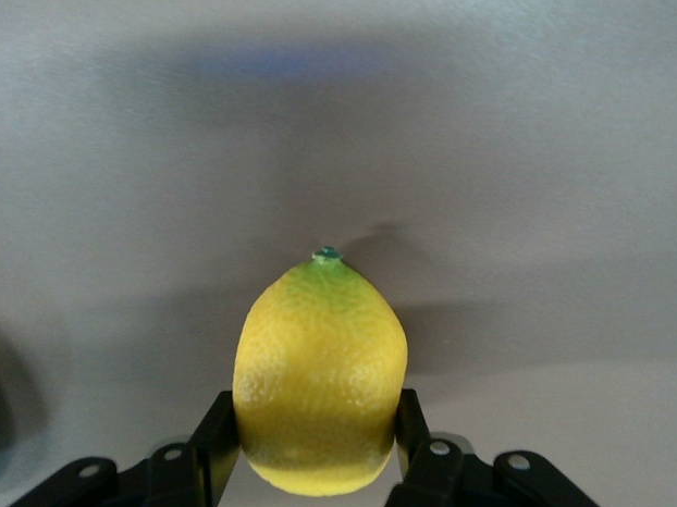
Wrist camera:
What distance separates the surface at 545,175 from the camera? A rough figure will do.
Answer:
About 15 centimetres.
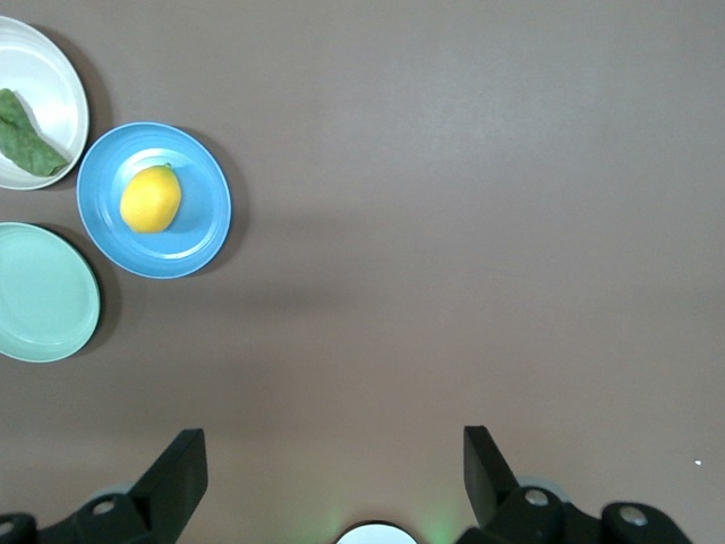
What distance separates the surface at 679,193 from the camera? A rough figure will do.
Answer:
About 56 centimetres.
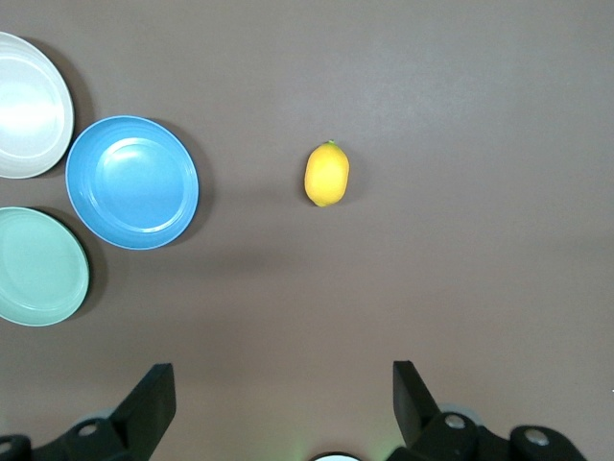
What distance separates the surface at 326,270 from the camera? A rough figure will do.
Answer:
About 60 centimetres.
